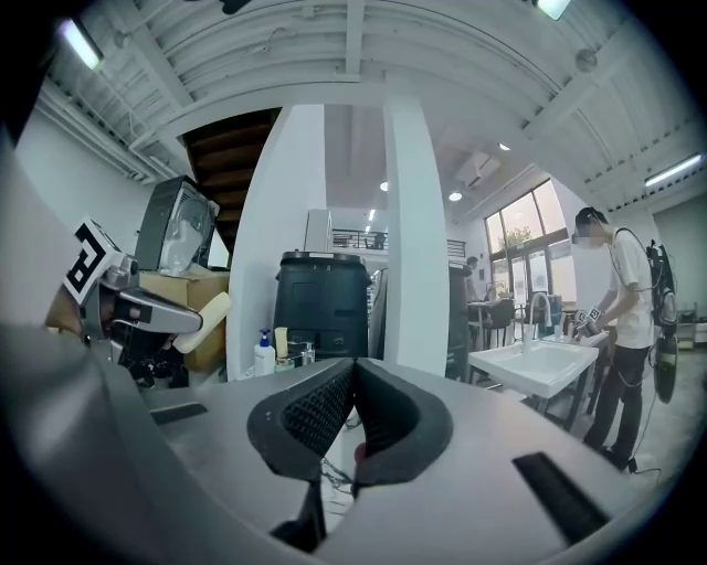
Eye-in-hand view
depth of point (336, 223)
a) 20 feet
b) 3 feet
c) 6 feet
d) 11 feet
a)
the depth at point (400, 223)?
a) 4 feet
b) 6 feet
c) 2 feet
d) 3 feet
c)
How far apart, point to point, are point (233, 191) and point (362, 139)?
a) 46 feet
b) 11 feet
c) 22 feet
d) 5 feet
b)
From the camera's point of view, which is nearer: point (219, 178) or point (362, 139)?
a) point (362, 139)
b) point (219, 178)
b)
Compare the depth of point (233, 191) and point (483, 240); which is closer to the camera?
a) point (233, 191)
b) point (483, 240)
a)
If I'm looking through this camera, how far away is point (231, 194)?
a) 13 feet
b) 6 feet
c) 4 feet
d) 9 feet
b)
